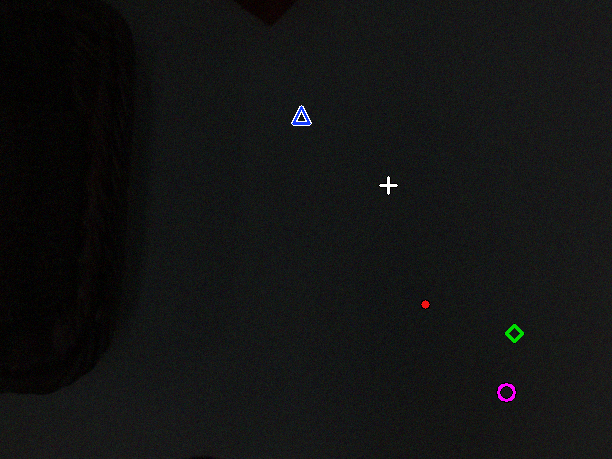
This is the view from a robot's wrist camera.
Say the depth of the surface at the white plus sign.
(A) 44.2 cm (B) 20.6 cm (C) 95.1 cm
(A) 44.2 cm
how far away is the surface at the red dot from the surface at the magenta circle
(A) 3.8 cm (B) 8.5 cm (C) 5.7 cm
(C) 5.7 cm
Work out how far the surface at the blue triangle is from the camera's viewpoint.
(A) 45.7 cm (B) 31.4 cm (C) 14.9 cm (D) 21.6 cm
(A) 45.7 cm
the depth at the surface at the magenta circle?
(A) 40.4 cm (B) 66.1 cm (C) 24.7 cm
(A) 40.4 cm
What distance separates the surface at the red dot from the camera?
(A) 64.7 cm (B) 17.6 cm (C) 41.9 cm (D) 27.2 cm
(C) 41.9 cm
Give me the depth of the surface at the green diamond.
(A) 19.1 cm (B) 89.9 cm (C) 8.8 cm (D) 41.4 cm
(D) 41.4 cm
